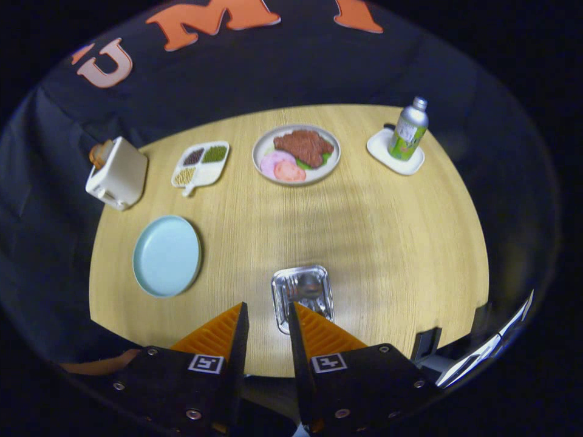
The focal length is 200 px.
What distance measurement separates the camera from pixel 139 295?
1.153 ft

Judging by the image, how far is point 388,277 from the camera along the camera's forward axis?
311 millimetres

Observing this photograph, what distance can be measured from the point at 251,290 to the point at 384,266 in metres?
0.246

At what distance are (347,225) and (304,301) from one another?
17.4 cm

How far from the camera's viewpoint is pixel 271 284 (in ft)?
1.094

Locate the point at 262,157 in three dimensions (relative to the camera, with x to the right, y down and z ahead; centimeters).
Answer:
(-6.6, -16.8, 45.3)

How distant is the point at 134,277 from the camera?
372 millimetres

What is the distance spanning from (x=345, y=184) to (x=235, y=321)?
35.9 centimetres

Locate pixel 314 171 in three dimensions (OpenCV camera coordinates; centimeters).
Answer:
(5.0, -11.5, 41.5)

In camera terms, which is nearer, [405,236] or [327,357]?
[327,357]

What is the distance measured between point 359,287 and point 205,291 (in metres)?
0.292

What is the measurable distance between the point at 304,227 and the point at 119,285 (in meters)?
0.534

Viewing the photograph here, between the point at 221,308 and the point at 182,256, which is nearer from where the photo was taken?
the point at 221,308

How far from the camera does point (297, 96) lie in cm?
55.3

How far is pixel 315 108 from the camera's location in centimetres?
53.8

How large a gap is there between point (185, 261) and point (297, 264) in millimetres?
233

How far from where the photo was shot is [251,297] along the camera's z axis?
332 mm

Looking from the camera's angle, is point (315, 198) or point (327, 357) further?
point (315, 198)

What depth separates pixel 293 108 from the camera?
0.556m

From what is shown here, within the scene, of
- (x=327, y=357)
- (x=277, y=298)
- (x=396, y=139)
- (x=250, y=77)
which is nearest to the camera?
(x=327, y=357)

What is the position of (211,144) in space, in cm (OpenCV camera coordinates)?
(-22.9, -25.4, 51.2)

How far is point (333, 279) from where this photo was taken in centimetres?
32.4

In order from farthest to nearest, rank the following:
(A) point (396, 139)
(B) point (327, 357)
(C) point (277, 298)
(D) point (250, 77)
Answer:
(D) point (250, 77) > (A) point (396, 139) > (C) point (277, 298) > (B) point (327, 357)
